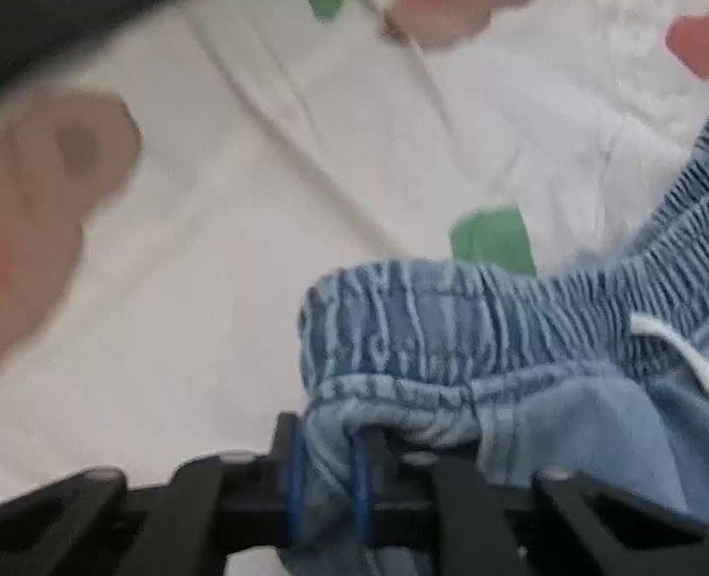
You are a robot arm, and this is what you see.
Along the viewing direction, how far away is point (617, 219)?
Approx. 33.4 cm
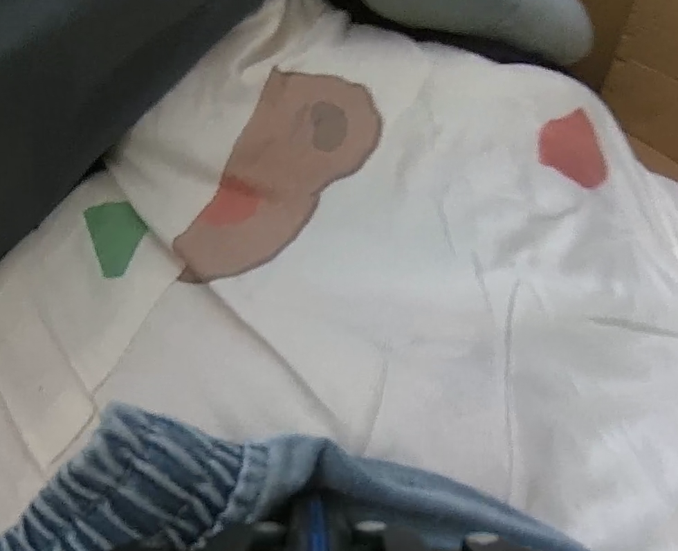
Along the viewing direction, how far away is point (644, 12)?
Approx. 40.1 cm
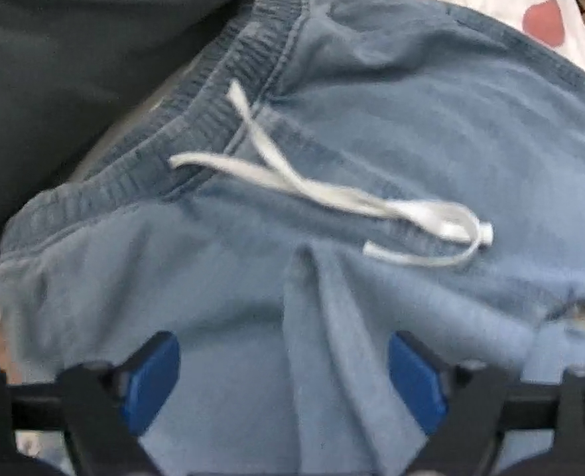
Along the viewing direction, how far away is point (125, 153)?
Approx. 31.2 cm
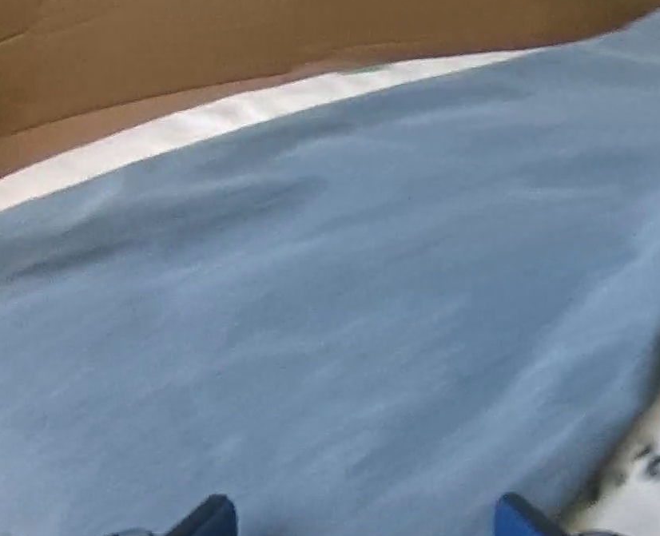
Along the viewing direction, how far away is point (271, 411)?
Approx. 18.6 cm
